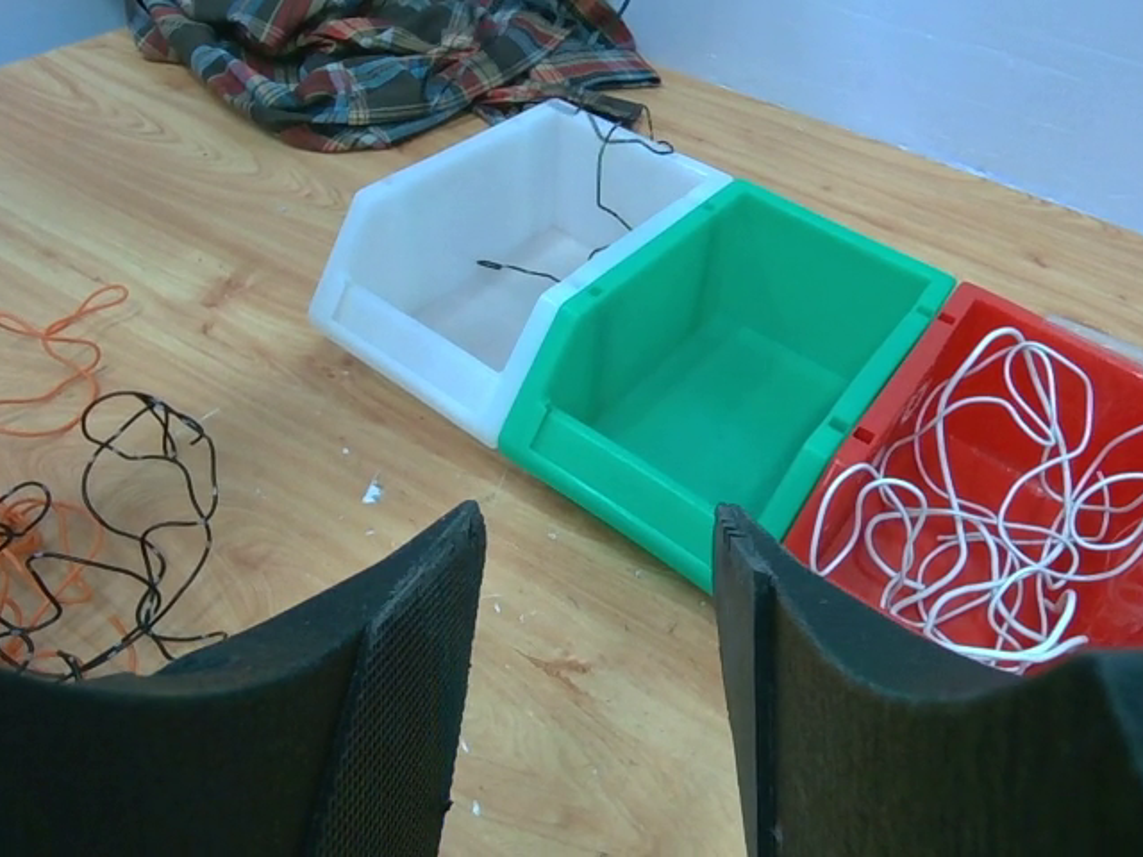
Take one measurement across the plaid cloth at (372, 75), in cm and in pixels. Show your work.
True size: about 33.7 cm
Edge pixels: (197, 75), (658, 75)
Apparent size = 658 - 197 = 461 px
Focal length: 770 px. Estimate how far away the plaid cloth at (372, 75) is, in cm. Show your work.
Distance = focal length * true size / apparent size = 770 * 33.7 / 461 = 56.3 cm
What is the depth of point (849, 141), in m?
0.600
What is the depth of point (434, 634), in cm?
10.7
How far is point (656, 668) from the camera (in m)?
0.293
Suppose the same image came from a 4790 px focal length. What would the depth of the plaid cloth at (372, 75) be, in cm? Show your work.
Distance = focal length * true size / apparent size = 4790 * 33.7 / 461 = 350.2 cm
